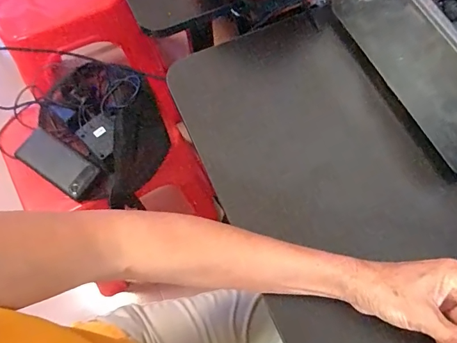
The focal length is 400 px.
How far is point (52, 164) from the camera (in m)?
0.730
